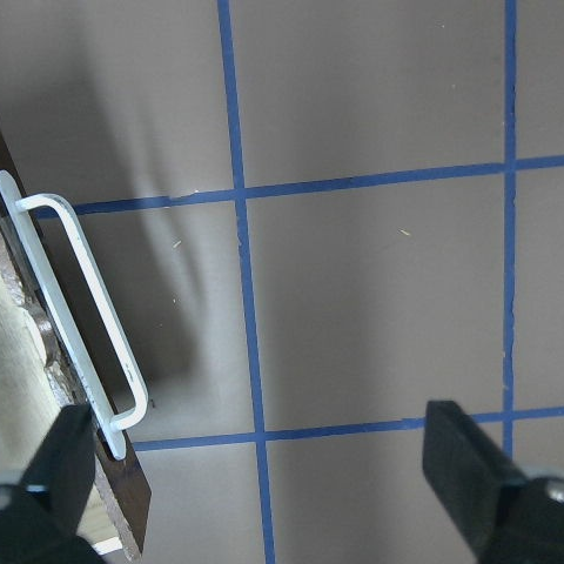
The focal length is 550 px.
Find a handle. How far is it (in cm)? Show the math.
Location: (113, 423)
Opposite edges: (35, 196), (131, 427)
Span in the image = √((131 - 35)² + (427 - 196)²) = 250 px
True span ≈ 16.2 cm
Depth = focal length × true span / span in the image = 550 × 16.2 / 250 = 35.6 cm
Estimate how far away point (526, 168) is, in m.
0.479
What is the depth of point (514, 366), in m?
0.514
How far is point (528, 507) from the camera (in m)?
0.096
